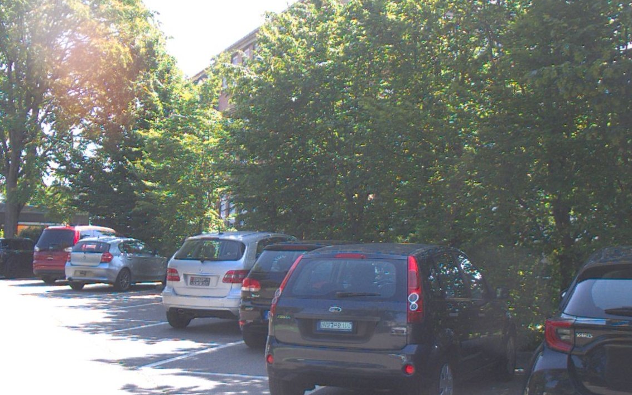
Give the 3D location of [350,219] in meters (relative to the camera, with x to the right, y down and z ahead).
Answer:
(0.67, 0.42, 18.00)

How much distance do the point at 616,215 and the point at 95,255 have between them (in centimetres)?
1624

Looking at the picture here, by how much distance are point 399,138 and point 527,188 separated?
3.76 metres

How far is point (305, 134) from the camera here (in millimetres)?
20191

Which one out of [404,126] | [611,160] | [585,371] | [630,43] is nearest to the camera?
[585,371]

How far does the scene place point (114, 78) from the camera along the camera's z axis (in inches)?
1370

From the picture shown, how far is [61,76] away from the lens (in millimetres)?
37572

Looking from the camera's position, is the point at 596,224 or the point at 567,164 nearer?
the point at 596,224

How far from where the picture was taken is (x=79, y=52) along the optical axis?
1419 inches

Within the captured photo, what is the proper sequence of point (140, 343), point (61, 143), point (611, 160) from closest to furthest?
point (611, 160), point (140, 343), point (61, 143)

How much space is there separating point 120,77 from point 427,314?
29323 millimetres

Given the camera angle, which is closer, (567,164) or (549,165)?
(549,165)

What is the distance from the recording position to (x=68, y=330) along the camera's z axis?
48.5 feet

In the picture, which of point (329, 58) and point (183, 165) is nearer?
point (329, 58)

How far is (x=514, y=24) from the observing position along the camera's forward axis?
1086 centimetres

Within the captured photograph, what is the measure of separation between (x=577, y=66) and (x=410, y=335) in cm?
370

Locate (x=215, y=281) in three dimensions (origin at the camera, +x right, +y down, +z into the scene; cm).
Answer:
(-163, 130, 1453)

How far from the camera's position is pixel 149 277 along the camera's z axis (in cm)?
2583

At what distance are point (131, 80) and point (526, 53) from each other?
27549mm

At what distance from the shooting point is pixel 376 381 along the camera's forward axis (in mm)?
7461

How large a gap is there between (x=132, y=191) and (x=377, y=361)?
28.0 m

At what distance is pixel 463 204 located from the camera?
13.1 metres

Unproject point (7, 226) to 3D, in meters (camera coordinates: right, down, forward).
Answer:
(-13.42, 1.18, 38.28)
